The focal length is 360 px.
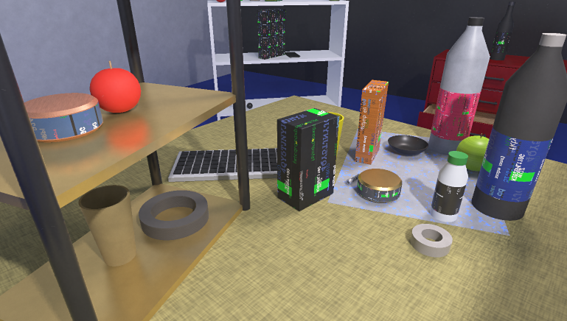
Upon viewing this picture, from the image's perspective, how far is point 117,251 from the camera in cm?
50.5

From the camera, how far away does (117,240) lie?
19.56 inches

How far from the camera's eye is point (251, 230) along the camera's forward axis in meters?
0.61

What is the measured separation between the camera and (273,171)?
776 mm

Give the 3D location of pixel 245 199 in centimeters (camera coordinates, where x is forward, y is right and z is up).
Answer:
(65.5, -7.1, -7.1)

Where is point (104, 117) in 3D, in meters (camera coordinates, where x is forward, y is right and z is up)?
(0.473, -0.239, 0.057)

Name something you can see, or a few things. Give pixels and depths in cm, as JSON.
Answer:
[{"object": "box", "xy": [306, 157], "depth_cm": 62.2}, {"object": "keyboard", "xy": [222, 165], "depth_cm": 79.4}, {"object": "bowl", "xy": [408, 144], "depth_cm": 92.0}, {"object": "can", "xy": [63, 116], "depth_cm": 38.9}]

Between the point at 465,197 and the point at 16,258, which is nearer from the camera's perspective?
the point at 16,258

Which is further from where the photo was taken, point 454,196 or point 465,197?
point 465,197

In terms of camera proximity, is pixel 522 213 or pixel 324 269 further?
pixel 522 213

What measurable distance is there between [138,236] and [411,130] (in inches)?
30.67

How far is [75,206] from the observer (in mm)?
677

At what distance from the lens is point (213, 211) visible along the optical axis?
2.110ft

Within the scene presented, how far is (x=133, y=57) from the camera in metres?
0.61

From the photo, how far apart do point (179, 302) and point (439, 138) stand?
0.70 m

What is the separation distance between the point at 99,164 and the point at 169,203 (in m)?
0.31

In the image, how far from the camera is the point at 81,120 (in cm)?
40.4

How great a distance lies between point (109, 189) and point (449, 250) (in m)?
0.53
